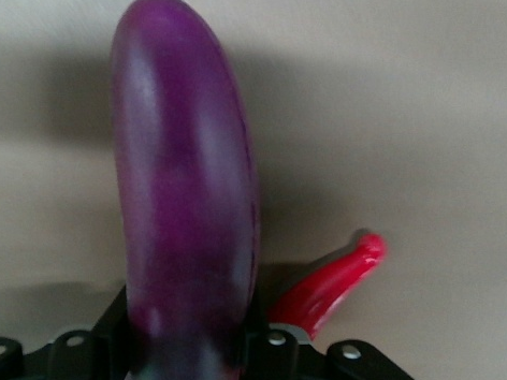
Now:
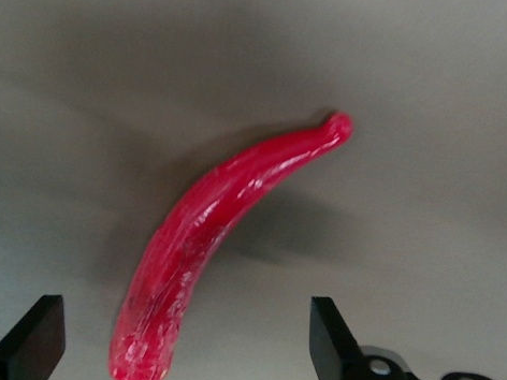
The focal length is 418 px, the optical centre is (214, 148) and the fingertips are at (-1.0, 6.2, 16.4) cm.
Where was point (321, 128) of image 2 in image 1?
[359, 251]
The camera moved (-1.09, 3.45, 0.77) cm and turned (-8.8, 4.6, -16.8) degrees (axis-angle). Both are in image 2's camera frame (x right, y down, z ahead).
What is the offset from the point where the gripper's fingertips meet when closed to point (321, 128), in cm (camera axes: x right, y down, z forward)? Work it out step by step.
Same point in image 1: (359, 251)
Lens distortion: small
Corrected for the turn = (359, 251) rotated by (8.8, -4.6, 16.8) degrees = (294, 215)
Disparity in y = 215 - 128 = 87 px
Pixels from centre = 215 - 148 = 67 px
Depth = (focal length * move down - pixels from centre * move ahead) / disparity = (418 * 3.45 - 67 * 0.77) / 87 = (1442.1 - 51.59) / 87 = 1390.51 / 87 = 16.0 cm
Right of the camera = (x - centre x) * depth / focal length = (321 - 214) * 16.0 / 418 = 4.1 cm
Down from the camera = (y - centre y) * depth / focal length = (128 - 148) * 16.0 / 418 = -0.8 cm
Offset = (right, down, depth) - fingertips = (4.1, -0.8, 16.0) - (-1.0, 6.2, 16.4) = (5.1, -7.0, -0.4) cm
Between the fingers? no
